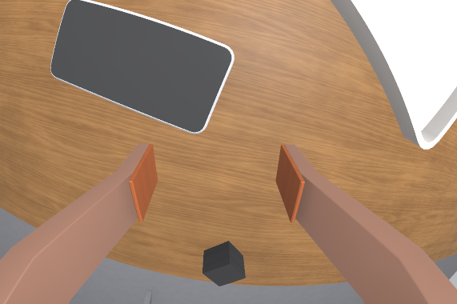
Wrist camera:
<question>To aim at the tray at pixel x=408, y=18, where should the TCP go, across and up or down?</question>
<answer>18.6 cm right / 10.2 cm up.</answer>
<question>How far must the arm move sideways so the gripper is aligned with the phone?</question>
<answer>5.8 cm left.</answer>
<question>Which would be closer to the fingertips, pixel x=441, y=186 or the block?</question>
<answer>The block.</answer>
